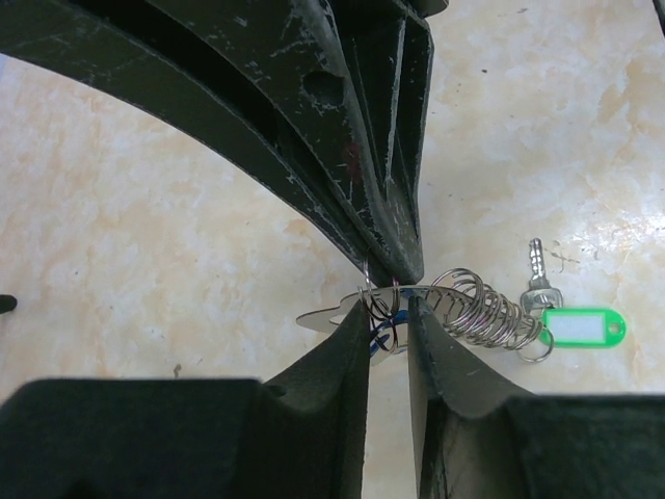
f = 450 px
Scanning the photo from its right edge to its left, does the centre come after or before the silver key at (543, 296)?
after

Which side edge of the image, left or right, would the green tag at (586, 327) reach first if pushed sideways along the shortest route out?
right

If the camera pans steadily, which direction, left or right, makes the green tag at (586, 327) drop out of view soonest?
left

